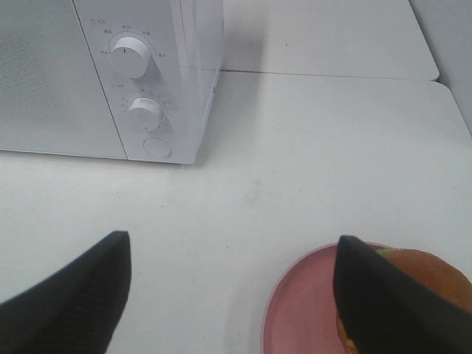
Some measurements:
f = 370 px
Q: Which horizontal and vertical shift centers the end effector on the burger at (435, 276) in mm? Return JSON. Count right and up as positive.
A: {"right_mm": 157, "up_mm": -112}
Q: how much further forward from the fingertips to the burger at (435, 276)
I need it in mm. Return JSON.
A: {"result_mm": 134}
